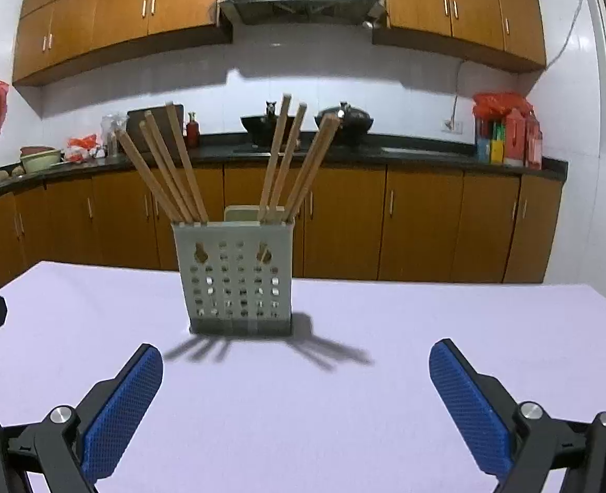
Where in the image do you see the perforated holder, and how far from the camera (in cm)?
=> (238,278), 35.5 centimetres
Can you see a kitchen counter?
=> Yes.
